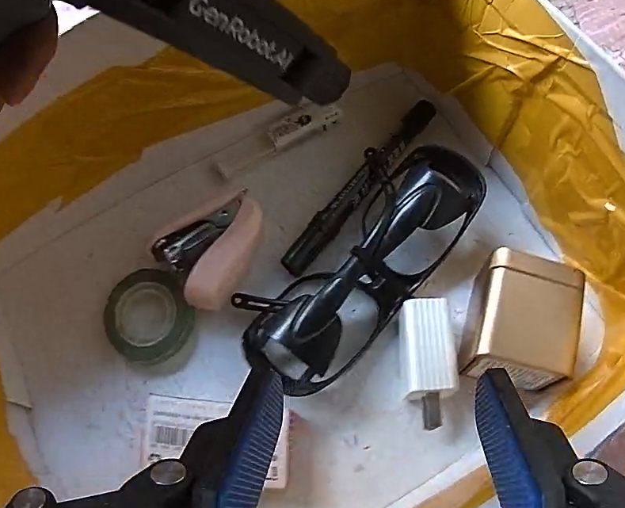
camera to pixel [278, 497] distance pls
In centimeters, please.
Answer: 21
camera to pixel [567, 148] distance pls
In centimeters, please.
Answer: 20
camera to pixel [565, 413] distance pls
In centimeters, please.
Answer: 16
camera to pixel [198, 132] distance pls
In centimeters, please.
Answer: 27
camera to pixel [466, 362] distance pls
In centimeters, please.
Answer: 20
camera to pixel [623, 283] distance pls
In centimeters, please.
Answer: 20
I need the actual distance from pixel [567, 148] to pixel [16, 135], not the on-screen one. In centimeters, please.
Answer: 26
